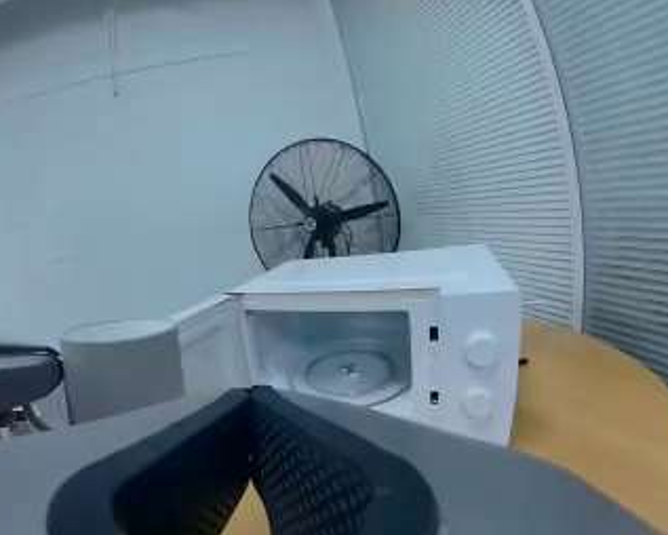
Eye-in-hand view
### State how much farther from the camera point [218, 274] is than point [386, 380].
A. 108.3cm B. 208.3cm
A

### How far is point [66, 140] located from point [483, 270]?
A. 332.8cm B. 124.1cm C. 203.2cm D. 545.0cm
C

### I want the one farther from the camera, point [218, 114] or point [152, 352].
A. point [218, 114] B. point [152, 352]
A

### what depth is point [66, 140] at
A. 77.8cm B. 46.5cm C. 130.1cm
C

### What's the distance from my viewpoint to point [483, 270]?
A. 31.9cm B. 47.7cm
B

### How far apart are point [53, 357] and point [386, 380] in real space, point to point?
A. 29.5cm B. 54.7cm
B

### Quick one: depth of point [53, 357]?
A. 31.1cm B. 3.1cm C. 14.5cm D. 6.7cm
C

